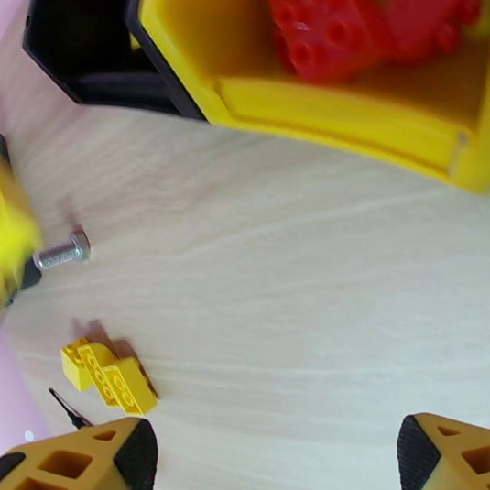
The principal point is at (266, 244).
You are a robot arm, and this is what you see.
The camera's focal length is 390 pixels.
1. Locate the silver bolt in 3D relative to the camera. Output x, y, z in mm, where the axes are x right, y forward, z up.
[-164, 293, -3]
